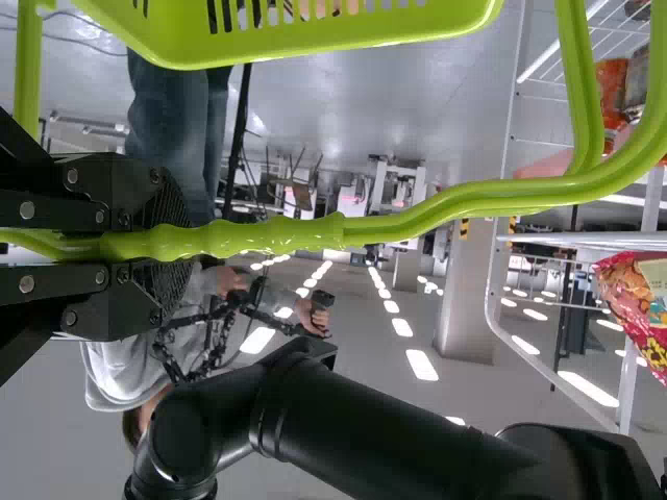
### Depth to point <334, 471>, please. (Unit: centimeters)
That's 28.9 cm.

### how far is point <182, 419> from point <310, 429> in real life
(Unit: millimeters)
105 mm or so.

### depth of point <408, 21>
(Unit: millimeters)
Somewhere near 315 mm.

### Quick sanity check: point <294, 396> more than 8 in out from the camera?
yes

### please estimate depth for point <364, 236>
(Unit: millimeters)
Looks like 171 mm.

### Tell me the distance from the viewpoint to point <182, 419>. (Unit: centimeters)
32.5 cm from the camera.

